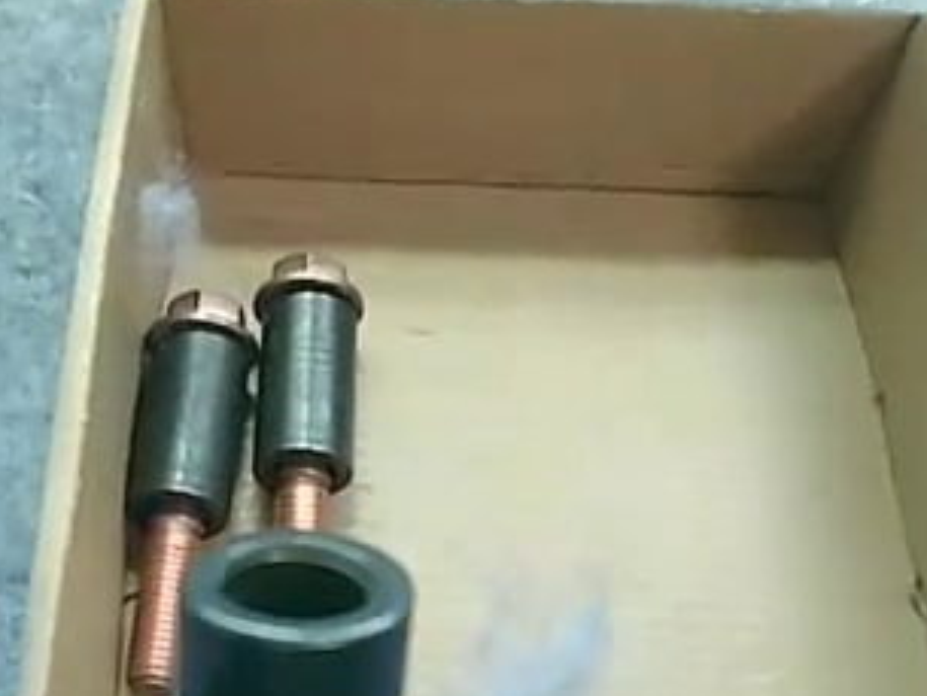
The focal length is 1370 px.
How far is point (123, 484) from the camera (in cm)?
22.6
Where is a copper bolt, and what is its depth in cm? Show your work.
Location: (171, 539)
Endpoints: (140, 693), (178, 512)
Apparent span = √((178 − 140)² + (693 − 512)²) = 185 px
Physical span ≈ 3.2 cm
Distance = focal length × physical span ÷ apparent span = 1370 × 3.2 ÷ 185 = 23.7 cm
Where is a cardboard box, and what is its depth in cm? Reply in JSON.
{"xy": [709, 357], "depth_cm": 27.2}
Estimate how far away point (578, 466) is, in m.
0.26
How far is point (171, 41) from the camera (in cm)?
25.8
